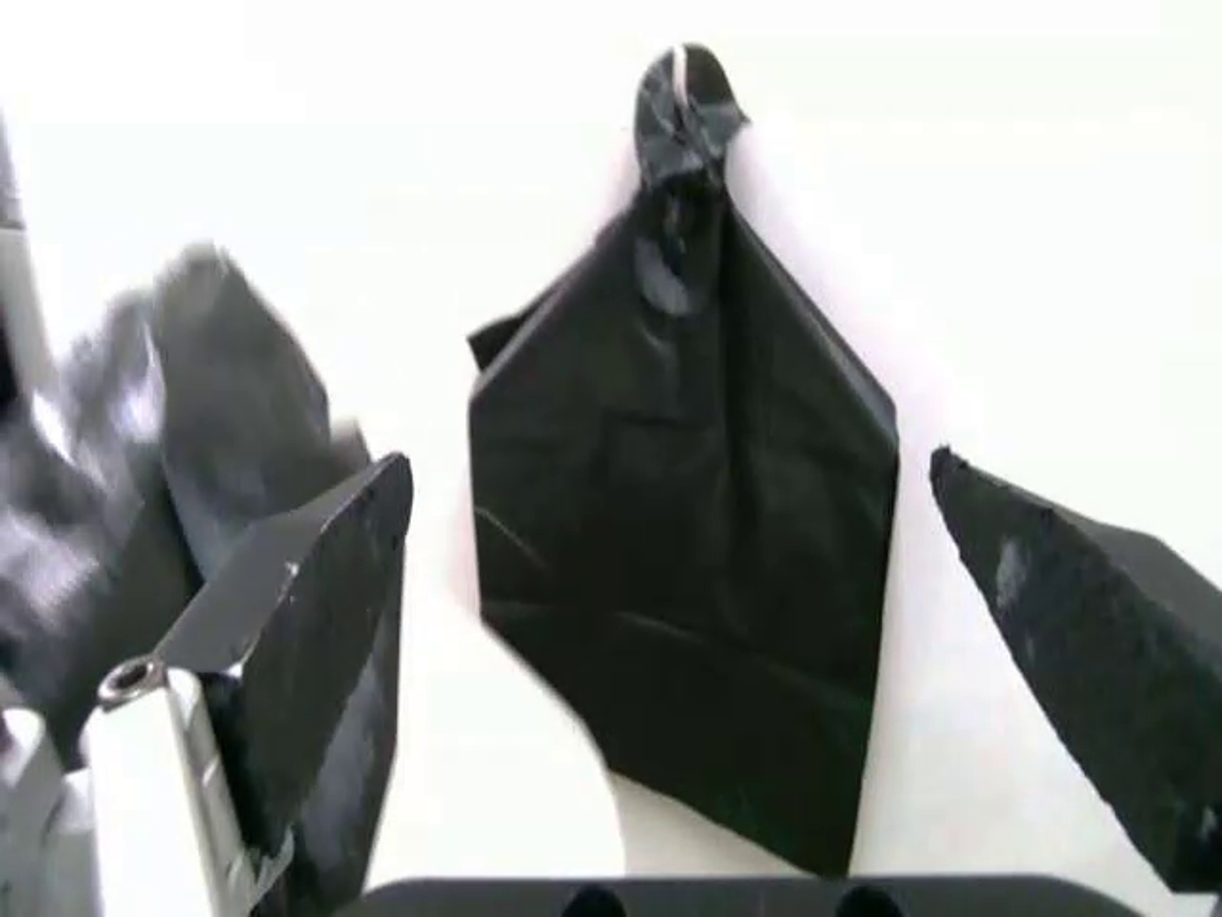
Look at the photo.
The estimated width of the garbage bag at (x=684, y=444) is 30 centimeters.
